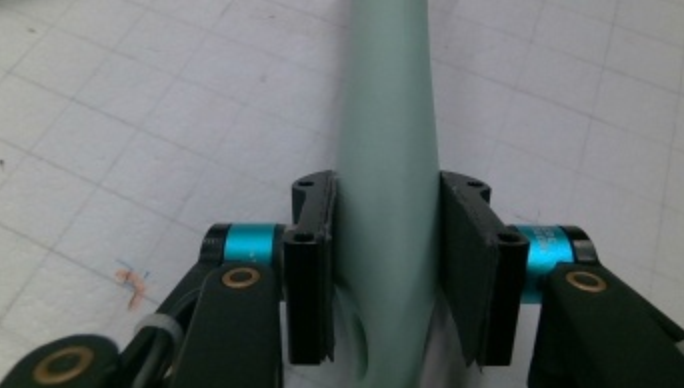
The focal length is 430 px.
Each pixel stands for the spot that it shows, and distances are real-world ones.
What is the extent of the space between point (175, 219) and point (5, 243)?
0.043m

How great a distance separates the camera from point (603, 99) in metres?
0.130

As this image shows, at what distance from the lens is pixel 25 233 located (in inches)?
4.34

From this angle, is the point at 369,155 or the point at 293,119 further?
the point at 293,119

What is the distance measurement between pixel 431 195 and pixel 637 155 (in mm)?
77

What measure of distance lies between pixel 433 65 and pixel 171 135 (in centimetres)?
8.1

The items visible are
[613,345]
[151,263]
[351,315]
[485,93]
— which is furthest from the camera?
[485,93]

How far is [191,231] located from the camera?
0.111 metres

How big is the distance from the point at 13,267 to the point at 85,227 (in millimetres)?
19

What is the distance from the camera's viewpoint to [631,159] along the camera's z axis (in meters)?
0.122

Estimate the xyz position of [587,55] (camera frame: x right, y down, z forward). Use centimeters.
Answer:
(7.8, -4.4, 13.7)

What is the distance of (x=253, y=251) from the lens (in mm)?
73

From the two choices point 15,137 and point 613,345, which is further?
point 15,137

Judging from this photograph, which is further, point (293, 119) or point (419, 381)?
point (293, 119)

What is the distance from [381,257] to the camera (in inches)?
3.05

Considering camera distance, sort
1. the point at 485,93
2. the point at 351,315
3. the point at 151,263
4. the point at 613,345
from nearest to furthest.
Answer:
the point at 613,345, the point at 351,315, the point at 151,263, the point at 485,93

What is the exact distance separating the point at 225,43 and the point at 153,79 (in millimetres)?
25

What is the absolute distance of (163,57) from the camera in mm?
133

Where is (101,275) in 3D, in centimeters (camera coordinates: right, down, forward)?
(-5.9, 2.0, 10.6)

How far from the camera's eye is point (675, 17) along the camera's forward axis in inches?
5.70

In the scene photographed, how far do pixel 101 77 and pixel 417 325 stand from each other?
0.117 meters

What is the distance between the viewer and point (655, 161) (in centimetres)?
12.2

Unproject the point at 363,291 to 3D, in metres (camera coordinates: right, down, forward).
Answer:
(0.004, 0.017, 0.077)
